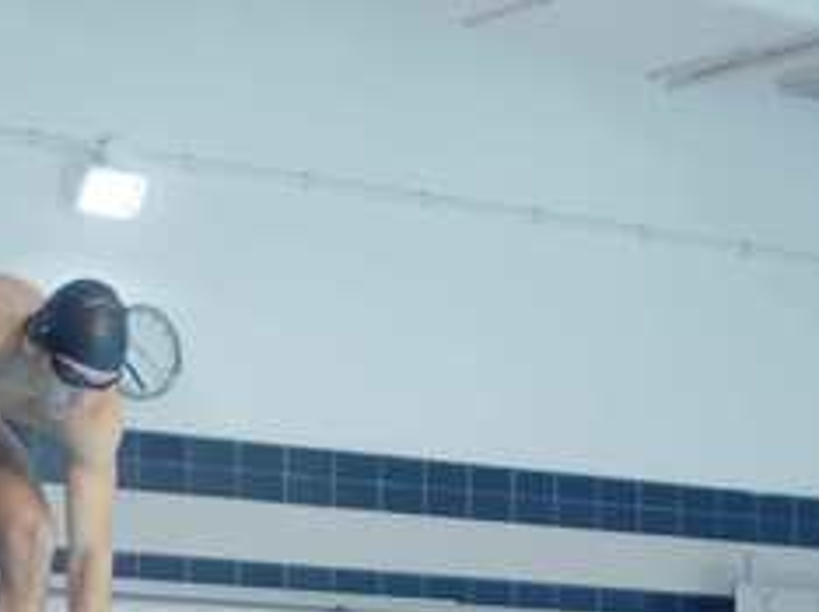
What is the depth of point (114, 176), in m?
8.914
